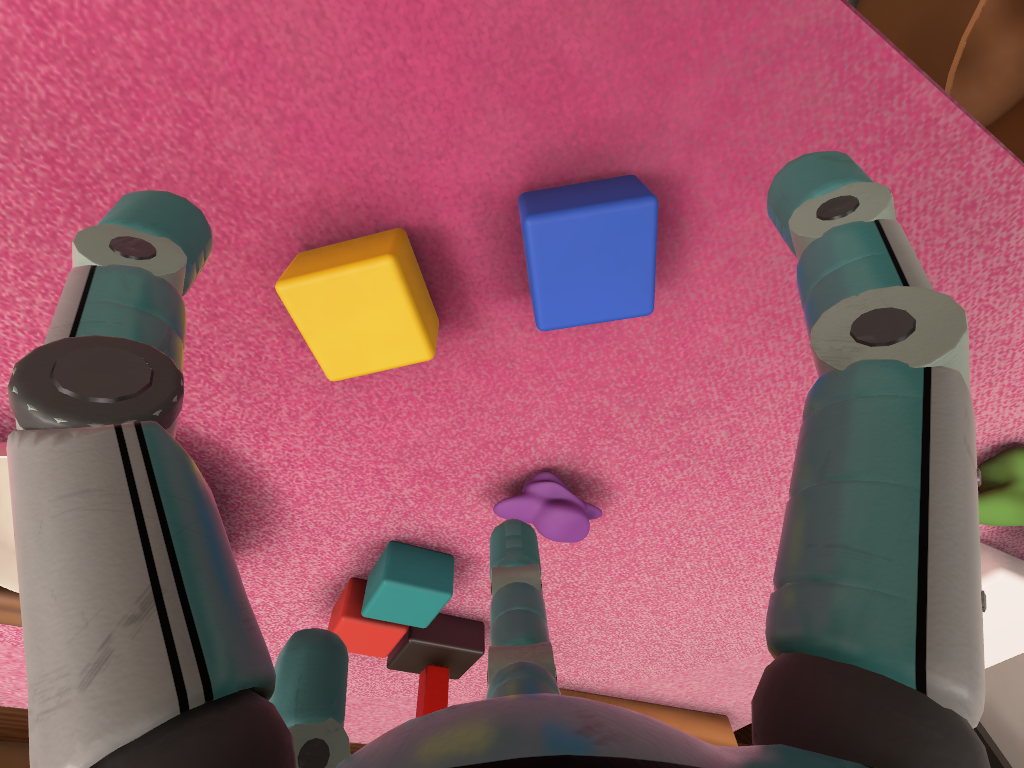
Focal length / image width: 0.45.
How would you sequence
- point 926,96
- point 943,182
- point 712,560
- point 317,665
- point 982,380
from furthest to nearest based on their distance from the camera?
point 712,560 > point 982,380 > point 943,182 > point 926,96 > point 317,665

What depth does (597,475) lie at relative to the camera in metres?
0.56

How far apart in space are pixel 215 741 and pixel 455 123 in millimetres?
356

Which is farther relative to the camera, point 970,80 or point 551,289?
point 970,80

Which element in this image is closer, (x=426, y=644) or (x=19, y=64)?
(x=19, y=64)

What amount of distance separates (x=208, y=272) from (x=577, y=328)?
30.7 cm

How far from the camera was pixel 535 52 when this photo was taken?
12.14 inches

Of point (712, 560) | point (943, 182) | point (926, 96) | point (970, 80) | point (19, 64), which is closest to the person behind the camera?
point (19, 64)

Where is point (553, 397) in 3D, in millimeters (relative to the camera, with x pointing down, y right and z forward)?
(14, 41, 483)

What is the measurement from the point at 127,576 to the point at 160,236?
0.229 ft

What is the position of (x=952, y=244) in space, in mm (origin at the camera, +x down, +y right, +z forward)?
(-117, 370, 405)

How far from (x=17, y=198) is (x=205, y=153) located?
14.4 centimetres

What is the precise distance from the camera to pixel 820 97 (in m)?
0.33

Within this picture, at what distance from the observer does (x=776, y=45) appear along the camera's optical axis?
31.3 cm

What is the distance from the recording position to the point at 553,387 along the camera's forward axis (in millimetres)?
475

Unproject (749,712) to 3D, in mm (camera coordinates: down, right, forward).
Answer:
(720, 520, 1059)

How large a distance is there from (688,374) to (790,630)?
44.9cm

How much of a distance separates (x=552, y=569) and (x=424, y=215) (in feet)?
1.66

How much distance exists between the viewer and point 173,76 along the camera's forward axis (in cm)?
30.6

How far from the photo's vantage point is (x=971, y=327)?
0.46m

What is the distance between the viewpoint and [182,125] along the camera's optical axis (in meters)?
0.32

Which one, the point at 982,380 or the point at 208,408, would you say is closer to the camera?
the point at 208,408

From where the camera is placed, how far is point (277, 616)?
708 mm
